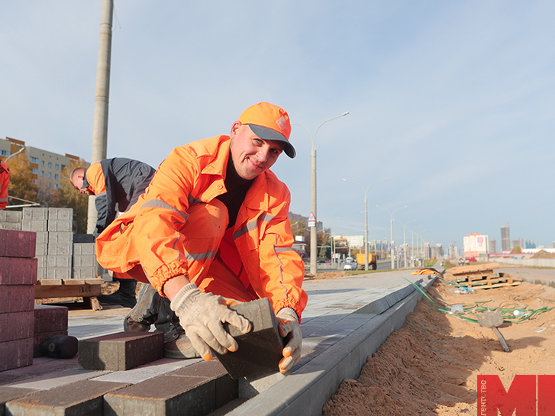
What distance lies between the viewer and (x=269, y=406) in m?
1.65

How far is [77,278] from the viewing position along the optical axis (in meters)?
7.71

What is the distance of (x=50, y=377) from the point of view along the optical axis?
7.40 ft

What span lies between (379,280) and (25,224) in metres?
12.4

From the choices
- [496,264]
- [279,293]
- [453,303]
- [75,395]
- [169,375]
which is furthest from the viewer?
[496,264]

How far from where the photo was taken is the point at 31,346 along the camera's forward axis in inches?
101

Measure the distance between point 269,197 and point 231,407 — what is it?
4.76 feet

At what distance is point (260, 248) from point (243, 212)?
0.32 meters

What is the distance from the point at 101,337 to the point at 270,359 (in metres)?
1.16

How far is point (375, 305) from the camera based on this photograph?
5.11 metres

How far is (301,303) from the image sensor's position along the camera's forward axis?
2630 mm

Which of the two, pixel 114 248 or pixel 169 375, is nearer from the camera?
pixel 169 375

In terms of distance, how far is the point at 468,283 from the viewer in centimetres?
1714

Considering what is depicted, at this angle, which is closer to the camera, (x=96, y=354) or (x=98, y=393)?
(x=98, y=393)

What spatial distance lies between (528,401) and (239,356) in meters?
2.76

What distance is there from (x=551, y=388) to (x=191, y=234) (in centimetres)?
349

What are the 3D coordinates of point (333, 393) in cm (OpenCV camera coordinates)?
(32, 108, 239)

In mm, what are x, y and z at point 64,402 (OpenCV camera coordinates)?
(-869, 795, 1611)

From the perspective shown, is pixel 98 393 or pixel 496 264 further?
pixel 496 264

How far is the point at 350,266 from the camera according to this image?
5002 centimetres

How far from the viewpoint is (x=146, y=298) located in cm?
318

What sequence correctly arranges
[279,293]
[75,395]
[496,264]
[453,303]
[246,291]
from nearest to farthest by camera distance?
[75,395]
[279,293]
[246,291]
[453,303]
[496,264]

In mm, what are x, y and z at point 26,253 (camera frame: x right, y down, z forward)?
(-1618, 290, 2541)
